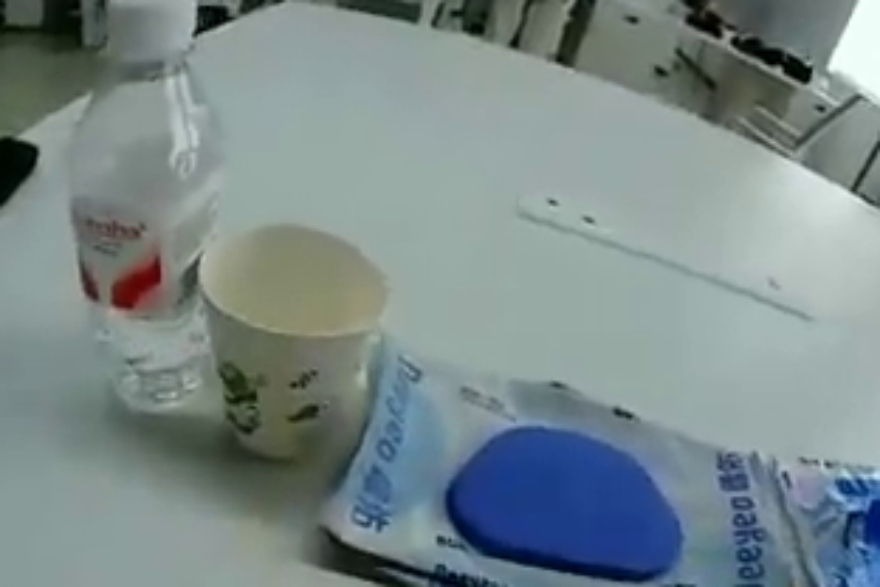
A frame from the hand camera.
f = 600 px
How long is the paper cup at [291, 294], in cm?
9 centimeters
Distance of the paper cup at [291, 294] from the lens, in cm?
24 centimeters
